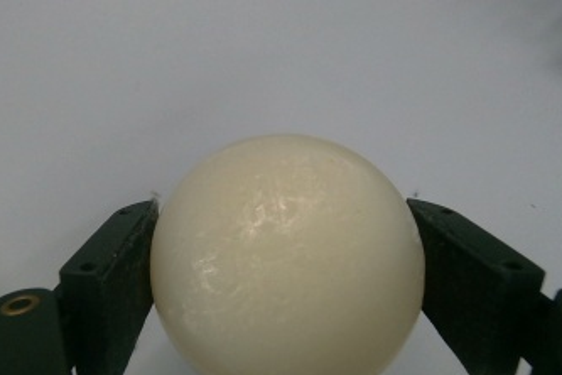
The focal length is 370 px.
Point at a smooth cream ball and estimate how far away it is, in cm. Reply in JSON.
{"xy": [289, 255], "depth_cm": 7.3}
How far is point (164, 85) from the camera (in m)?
0.218
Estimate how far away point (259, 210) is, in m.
0.075
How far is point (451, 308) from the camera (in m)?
0.079
